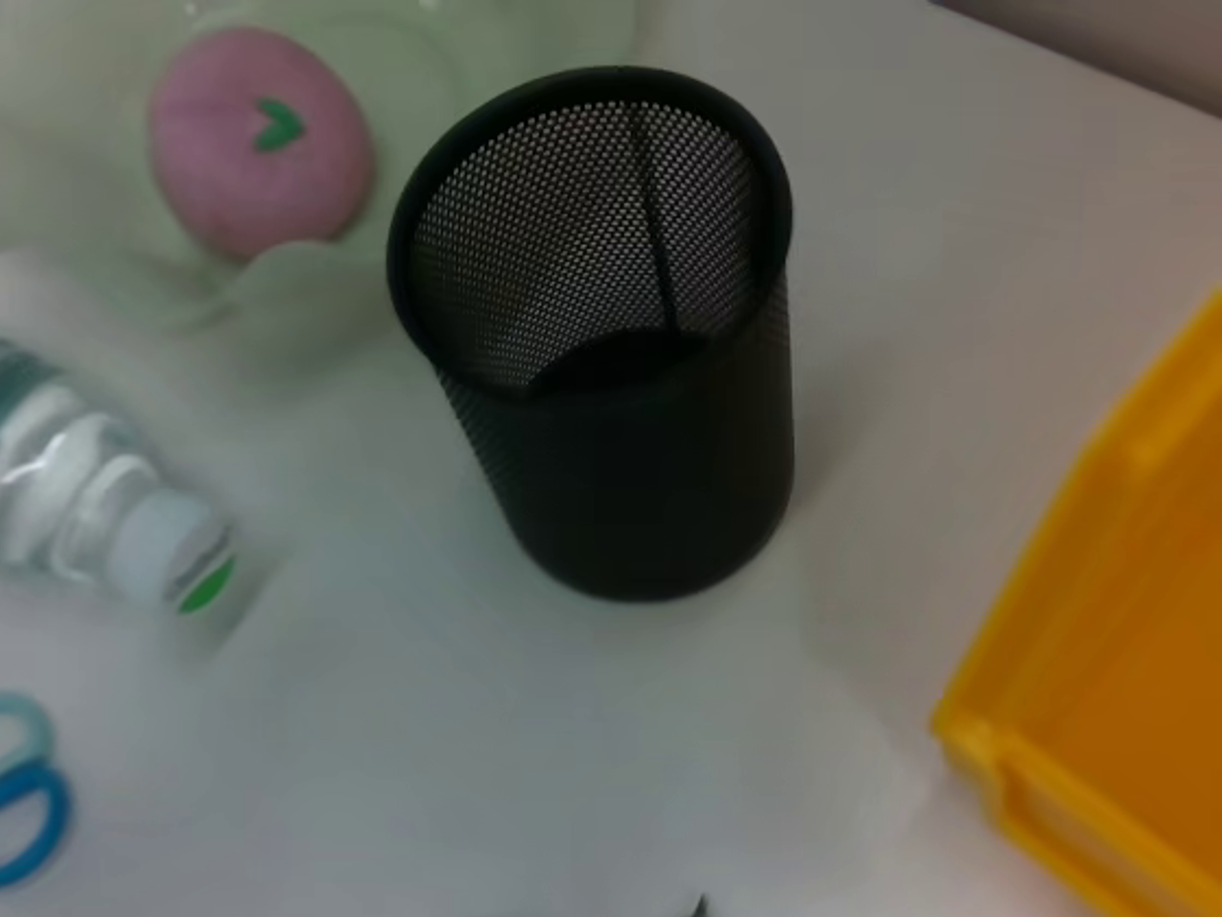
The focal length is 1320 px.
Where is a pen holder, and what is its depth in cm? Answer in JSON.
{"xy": [623, 415], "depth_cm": 26.0}
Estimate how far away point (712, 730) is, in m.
0.33
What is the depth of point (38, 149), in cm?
40.6
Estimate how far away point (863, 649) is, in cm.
32.7
